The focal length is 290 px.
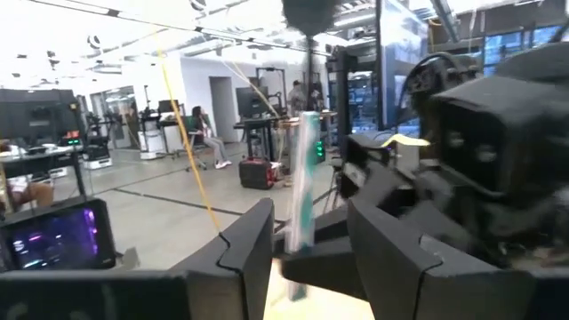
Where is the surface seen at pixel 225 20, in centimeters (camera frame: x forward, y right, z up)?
(558.4, -119.7, 278.7)

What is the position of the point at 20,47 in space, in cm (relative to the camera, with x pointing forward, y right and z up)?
(482.7, -449.5, 195.0)

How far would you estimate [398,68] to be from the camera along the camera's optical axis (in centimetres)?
101.0

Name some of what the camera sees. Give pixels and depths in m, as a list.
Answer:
- fork [304,179]: 0.132 m

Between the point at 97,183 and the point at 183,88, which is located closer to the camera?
the point at 97,183

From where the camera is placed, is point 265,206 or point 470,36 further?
point 470,36

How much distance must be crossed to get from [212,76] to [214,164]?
6.243 ft

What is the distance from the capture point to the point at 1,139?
2.112 metres

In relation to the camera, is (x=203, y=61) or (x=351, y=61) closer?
(x=351, y=61)

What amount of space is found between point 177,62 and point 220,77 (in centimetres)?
89.7

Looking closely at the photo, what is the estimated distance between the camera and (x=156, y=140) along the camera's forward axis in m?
6.165

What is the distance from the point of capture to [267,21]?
223.99 inches

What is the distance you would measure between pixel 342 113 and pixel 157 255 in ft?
7.255

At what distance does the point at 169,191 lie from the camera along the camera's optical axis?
4.486 meters

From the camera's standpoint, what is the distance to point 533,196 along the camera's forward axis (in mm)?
136

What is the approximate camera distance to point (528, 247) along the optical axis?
0.488 ft

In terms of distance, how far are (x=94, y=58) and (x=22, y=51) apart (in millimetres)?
1053

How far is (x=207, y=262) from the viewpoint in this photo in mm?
60
